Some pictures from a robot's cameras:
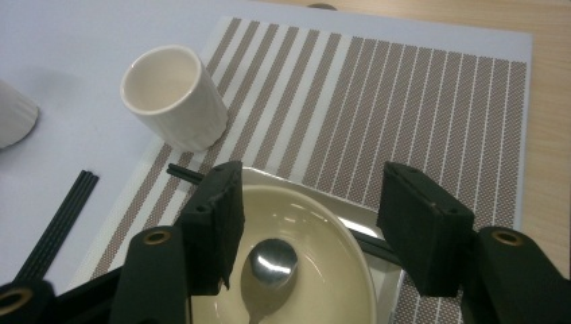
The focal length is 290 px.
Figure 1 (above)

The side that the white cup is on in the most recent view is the left.
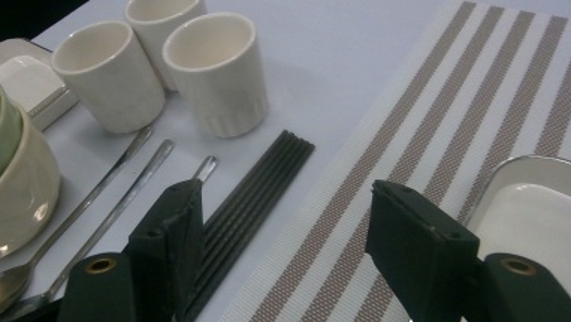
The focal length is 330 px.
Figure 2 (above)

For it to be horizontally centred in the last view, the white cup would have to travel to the right.
